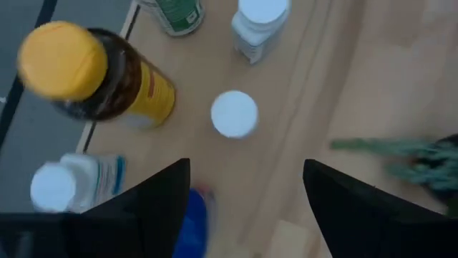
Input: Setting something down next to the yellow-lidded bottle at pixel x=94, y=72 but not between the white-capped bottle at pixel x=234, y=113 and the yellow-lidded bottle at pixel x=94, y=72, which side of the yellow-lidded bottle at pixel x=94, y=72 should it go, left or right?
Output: left
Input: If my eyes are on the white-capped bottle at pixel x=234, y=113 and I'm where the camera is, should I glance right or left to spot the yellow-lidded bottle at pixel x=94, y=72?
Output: left
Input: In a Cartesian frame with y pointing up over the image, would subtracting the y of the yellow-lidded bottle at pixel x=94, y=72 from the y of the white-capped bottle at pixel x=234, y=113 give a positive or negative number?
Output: negative
